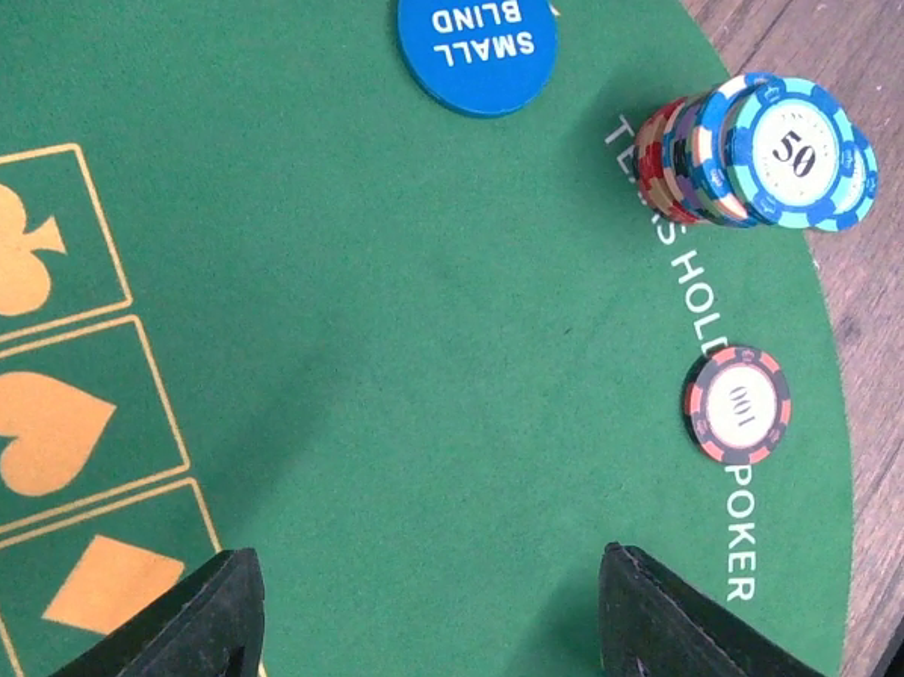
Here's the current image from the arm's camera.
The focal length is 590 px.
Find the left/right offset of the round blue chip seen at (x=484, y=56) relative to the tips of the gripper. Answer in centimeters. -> 1.6 right
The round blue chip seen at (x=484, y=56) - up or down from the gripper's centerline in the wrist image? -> up
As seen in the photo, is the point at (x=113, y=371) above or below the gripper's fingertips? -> above
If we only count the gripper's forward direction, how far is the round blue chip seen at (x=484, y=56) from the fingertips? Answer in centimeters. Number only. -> 12.2
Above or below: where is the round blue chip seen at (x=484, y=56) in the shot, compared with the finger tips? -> above
